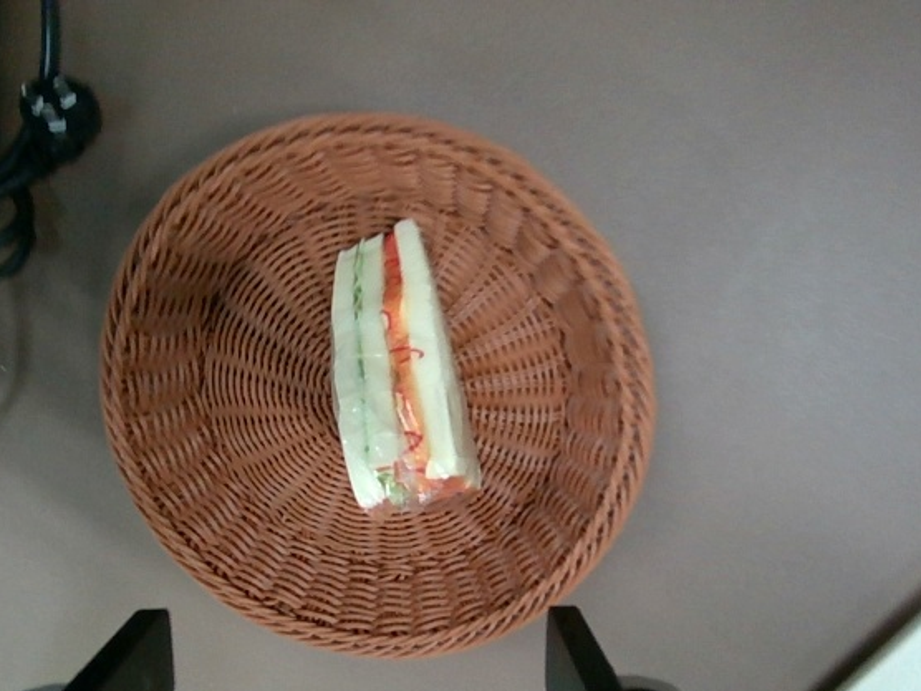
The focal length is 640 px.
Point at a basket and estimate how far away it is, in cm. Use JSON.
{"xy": [217, 410], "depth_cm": 39.4}
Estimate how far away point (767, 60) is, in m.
0.32
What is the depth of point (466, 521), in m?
0.39
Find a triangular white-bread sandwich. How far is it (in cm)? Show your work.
Position in the image: (398, 393)
Opposite edges: (335, 379), (451, 353)
Apparent size = √((451 − 335)² + (379 − 353)²) = 119 px
Actual size ≈ 5.5 cm
Depth = focal length × actual size ÷ apparent size = 640 × 5.5 ÷ 119 = 29.6 cm
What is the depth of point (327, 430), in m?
0.39
